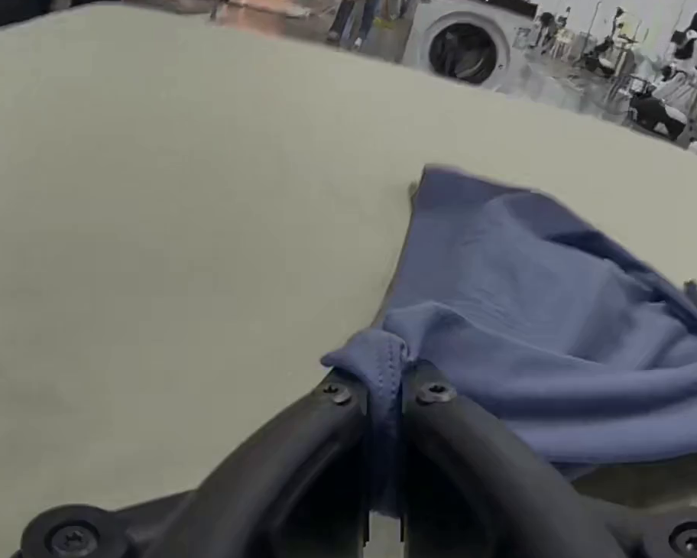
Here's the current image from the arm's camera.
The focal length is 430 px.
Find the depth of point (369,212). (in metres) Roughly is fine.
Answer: About 0.41 metres.
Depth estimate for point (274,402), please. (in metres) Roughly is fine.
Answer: I'd say 0.24 metres.
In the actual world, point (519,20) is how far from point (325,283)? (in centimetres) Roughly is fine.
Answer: They're about 202 centimetres apart.
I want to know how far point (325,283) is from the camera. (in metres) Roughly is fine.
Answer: It's about 0.33 metres away.
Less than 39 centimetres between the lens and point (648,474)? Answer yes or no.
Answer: yes
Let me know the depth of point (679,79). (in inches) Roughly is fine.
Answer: I'd estimate 142 inches.
